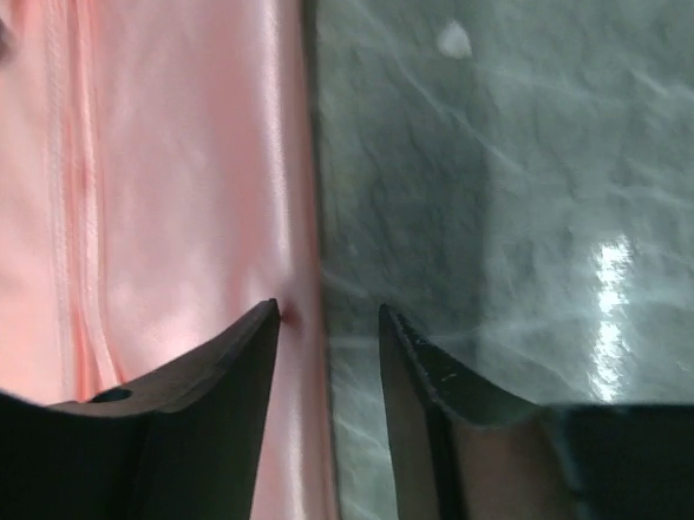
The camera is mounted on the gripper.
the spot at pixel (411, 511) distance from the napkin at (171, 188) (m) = 0.14
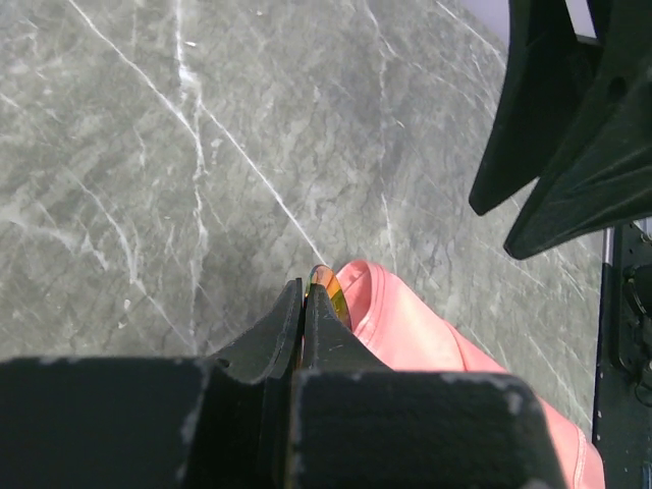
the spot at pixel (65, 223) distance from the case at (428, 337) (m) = 0.23
